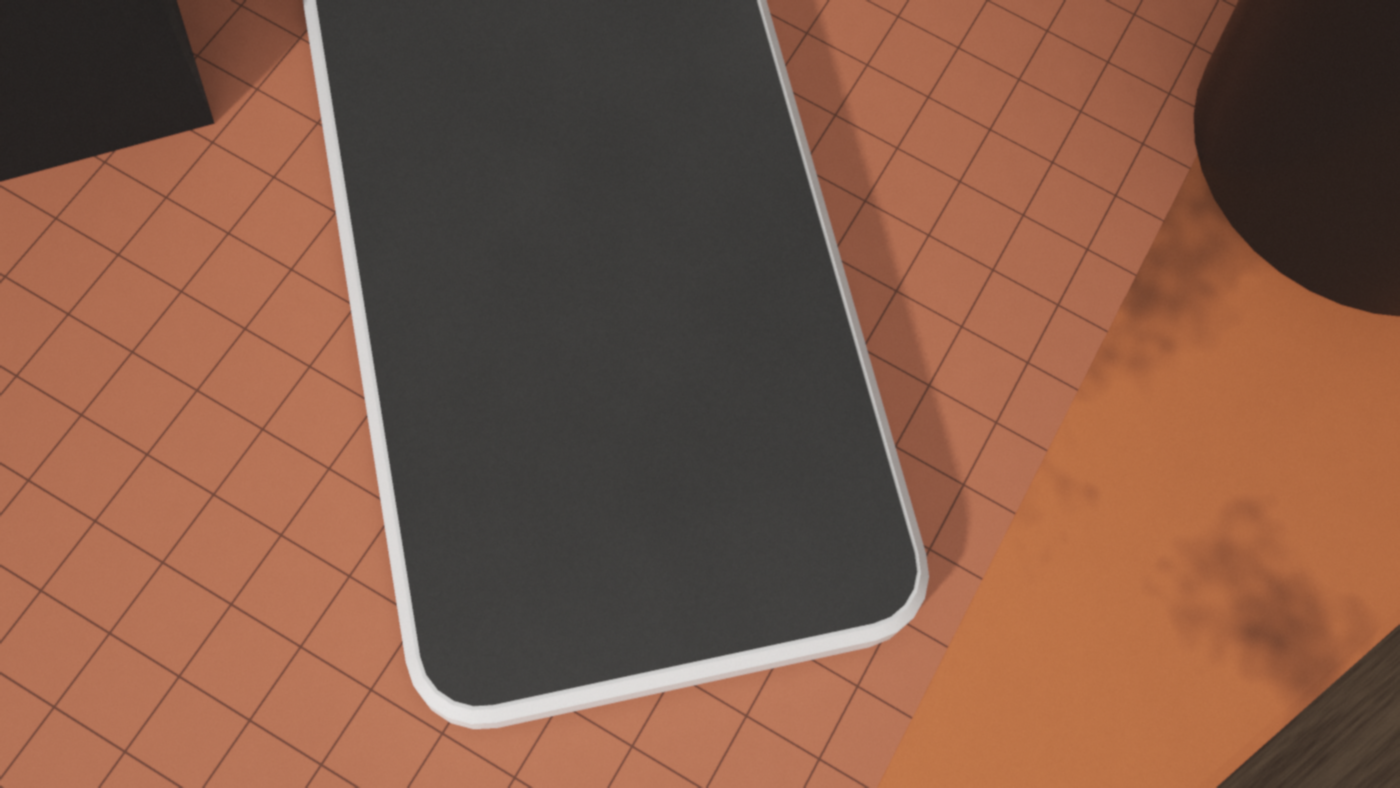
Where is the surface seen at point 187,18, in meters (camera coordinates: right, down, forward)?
(-0.082, -0.060, 0.226)

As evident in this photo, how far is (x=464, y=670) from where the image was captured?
7.28 inches

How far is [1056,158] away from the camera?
23.0cm

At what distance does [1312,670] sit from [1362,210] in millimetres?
66

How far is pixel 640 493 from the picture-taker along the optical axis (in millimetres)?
195

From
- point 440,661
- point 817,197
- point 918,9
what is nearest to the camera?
point 440,661

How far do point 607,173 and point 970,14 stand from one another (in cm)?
7.2

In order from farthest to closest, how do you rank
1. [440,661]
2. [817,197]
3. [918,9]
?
[918,9], [817,197], [440,661]

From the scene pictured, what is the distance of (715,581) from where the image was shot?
19.2 cm

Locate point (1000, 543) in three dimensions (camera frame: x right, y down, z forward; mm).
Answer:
(44, 22, 206)

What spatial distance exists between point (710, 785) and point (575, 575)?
0.034 meters

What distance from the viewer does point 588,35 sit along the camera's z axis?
0.222m

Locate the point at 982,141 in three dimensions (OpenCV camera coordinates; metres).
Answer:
(0.046, -0.041, 0.230)

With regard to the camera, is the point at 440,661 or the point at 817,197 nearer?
the point at 440,661

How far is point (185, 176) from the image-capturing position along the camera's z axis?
216 millimetres

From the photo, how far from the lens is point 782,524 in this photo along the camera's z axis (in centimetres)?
19.5

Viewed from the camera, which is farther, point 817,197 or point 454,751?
point 817,197

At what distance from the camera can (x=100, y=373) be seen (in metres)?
0.204

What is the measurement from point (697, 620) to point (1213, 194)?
0.367 ft

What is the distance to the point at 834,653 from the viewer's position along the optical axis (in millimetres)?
195

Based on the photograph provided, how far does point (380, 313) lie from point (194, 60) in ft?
0.185

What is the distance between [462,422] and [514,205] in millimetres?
35
